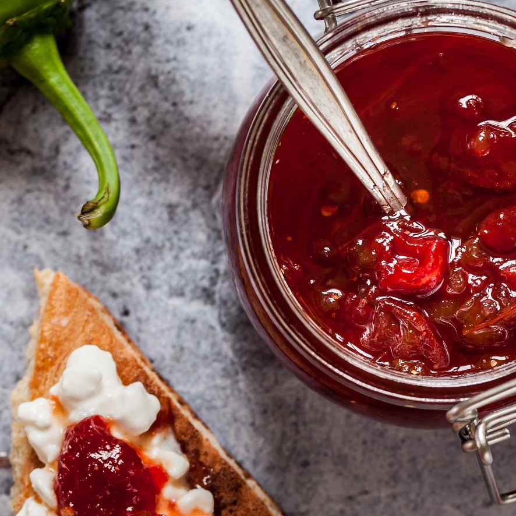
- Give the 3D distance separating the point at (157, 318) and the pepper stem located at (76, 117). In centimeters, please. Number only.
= 5
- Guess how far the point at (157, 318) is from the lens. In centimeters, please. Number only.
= 30
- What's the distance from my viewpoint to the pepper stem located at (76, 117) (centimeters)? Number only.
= 29
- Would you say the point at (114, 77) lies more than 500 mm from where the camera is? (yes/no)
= No.
